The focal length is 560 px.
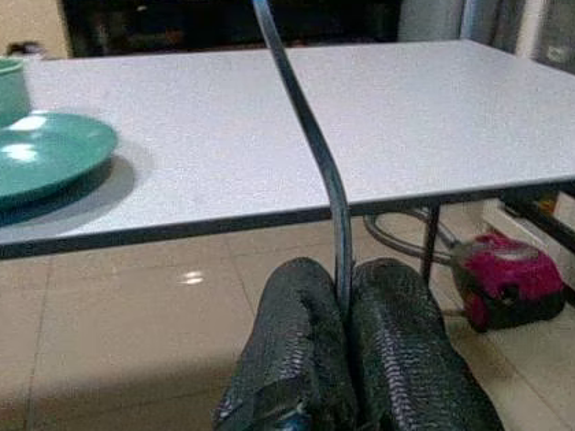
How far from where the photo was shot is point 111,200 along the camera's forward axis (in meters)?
0.467

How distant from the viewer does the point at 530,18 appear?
133.7cm

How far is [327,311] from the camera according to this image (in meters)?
0.077

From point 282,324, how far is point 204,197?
16.13 inches

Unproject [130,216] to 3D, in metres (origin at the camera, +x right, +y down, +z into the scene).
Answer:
(-0.124, 0.002, 0.443)

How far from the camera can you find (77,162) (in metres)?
0.519

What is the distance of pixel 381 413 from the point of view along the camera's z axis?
0.062 metres

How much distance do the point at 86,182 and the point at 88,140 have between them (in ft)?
0.216

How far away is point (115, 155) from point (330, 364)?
521mm

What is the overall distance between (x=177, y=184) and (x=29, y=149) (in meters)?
0.162

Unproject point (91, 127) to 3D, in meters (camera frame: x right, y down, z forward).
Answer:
(-0.194, -0.086, 0.558)

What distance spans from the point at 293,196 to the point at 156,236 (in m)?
0.118

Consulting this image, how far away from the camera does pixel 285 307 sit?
0.249ft

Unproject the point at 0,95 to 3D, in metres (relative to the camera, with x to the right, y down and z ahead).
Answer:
(-0.291, -0.122, 0.574)

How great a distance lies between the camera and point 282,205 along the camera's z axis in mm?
459

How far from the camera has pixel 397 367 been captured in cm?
6.6

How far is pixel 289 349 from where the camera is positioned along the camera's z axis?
66 mm

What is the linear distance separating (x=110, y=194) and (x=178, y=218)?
0.077 m
